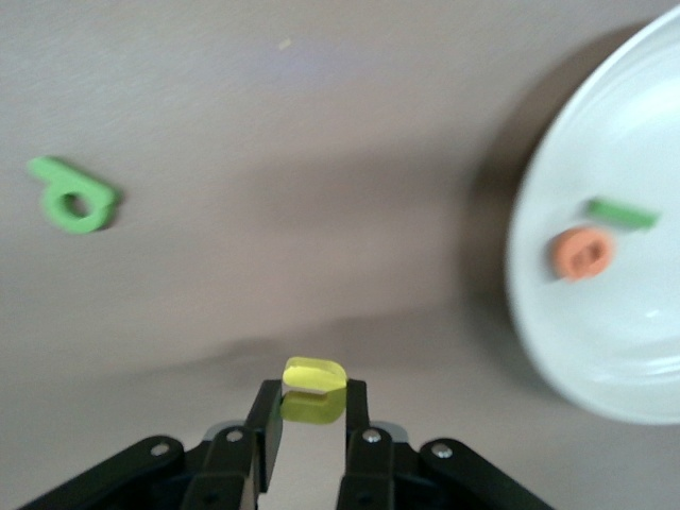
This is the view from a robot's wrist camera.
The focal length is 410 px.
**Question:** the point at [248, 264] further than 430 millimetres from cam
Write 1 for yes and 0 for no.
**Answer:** 0

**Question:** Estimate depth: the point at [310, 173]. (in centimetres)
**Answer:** roughly 18.1 centimetres

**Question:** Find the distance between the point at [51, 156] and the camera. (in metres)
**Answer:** roughly 0.170 metres

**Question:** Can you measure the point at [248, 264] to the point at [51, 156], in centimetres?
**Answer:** roughly 9.2 centimetres

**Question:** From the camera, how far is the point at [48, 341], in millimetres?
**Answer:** roughly 194 millimetres

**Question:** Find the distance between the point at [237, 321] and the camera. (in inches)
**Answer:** roughly 7.8 inches

